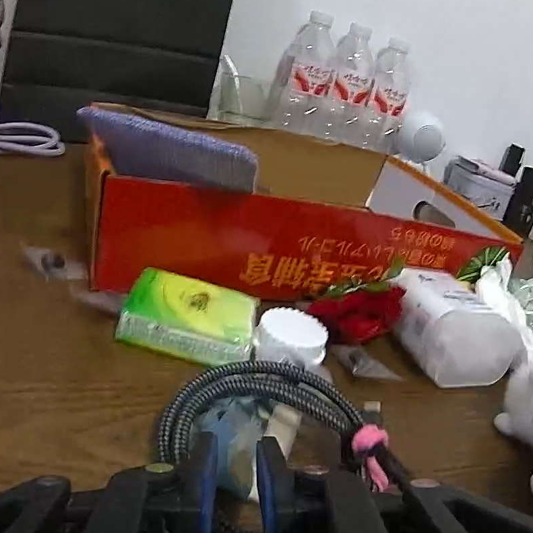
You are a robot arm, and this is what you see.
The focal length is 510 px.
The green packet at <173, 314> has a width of 65 millimeters.
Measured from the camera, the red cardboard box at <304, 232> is 288 millimeters away.
